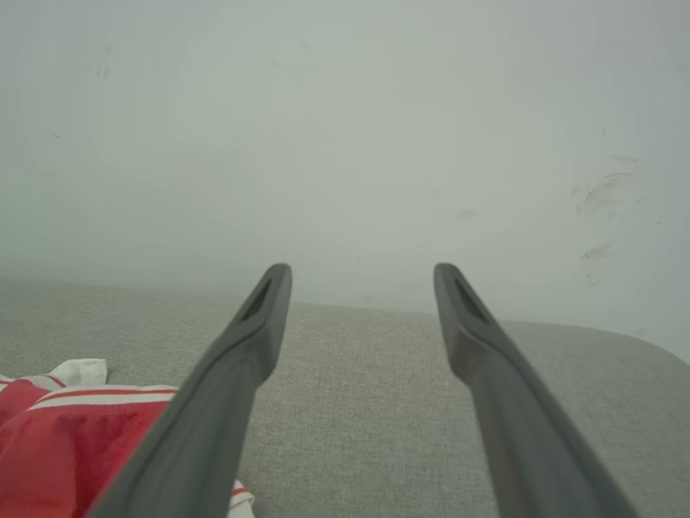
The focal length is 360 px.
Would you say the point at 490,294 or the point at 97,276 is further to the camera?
the point at 97,276

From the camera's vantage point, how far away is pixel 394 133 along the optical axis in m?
0.504

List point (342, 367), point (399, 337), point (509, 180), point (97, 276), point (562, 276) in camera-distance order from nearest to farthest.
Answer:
1. point (342, 367)
2. point (399, 337)
3. point (509, 180)
4. point (562, 276)
5. point (97, 276)

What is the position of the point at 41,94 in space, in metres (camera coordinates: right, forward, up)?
(-0.466, 0.546, 0.253)

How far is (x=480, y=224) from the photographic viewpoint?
1.770 ft

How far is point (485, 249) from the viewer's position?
553mm

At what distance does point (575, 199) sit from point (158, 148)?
0.632 metres

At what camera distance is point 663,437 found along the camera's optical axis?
25.1 centimetres

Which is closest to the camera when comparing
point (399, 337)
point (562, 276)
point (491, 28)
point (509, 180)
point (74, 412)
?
point (74, 412)

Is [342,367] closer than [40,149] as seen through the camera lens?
Yes

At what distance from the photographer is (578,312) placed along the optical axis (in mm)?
576

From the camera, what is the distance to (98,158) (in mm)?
575

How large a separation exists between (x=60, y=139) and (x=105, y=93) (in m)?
0.117

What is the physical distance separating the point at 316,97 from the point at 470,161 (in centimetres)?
23.7

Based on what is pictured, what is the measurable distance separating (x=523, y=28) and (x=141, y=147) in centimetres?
56.9

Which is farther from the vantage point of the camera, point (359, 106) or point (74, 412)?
point (359, 106)

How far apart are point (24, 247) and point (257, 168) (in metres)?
0.484

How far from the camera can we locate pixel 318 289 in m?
0.617

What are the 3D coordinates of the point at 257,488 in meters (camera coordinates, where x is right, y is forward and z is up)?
(-0.052, 0.212, -0.135)

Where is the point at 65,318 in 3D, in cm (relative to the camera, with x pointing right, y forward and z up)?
(-28.8, 37.5, -6.1)

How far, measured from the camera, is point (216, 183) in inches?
22.25

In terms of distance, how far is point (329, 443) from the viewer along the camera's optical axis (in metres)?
0.241

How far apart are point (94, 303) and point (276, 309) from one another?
416 mm
